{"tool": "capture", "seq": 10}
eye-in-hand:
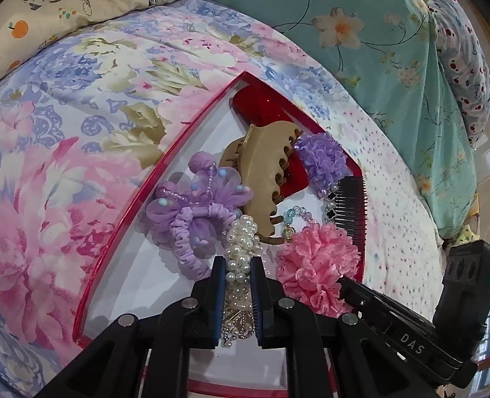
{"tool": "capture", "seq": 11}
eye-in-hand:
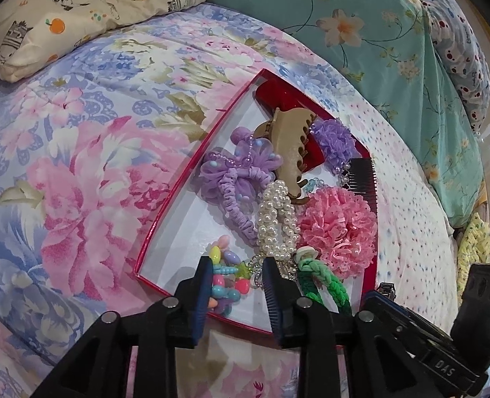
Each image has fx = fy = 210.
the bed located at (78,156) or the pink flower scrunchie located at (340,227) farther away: the pink flower scrunchie
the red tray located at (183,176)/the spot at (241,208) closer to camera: the red tray located at (183,176)
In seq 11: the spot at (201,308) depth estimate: 0.079 metres
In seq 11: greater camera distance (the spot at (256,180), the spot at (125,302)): the spot at (256,180)
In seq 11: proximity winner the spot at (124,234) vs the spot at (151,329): the spot at (151,329)
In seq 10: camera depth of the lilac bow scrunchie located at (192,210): 0.123 metres
